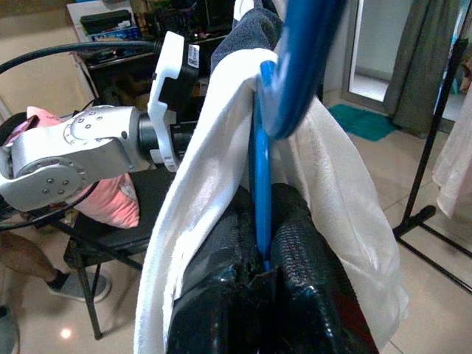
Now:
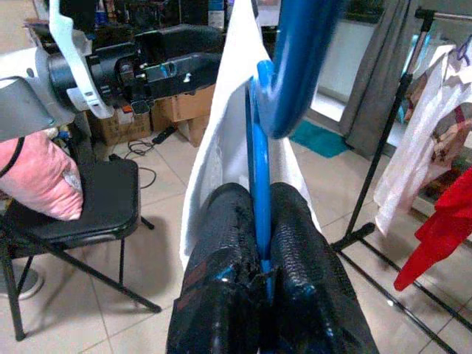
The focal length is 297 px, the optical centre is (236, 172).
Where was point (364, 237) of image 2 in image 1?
[424, 222]
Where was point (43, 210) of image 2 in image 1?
[106, 221]
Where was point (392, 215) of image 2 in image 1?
[457, 195]
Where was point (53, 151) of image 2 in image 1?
hidden
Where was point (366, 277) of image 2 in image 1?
[432, 264]
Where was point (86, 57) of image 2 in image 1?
moved
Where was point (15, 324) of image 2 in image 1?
[93, 324]
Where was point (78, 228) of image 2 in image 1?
[138, 234]
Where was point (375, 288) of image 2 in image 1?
[443, 275]
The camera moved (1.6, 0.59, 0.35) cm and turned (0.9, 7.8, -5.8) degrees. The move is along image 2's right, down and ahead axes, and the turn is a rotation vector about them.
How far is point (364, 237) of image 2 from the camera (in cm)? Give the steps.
In image 1: (424, 222)
Lens distortion: small
Corrected for the turn = (424, 222) rotated by (-0.9, -7.8, 5.8) degrees = (366, 239)
Shift in x = 366 - 364 = 2 px, too small to triangulate
Estimated depth ~ 119.7 cm
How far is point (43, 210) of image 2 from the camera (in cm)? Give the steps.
In image 1: (106, 221)
Lens distortion: small
Corrected for the turn = (106, 221) rotated by (-0.9, -7.8, 5.8) degrees = (49, 213)
Shift in x = 49 - 43 = 6 px, too small to triangulate
Estimated depth ~ 80.8 cm
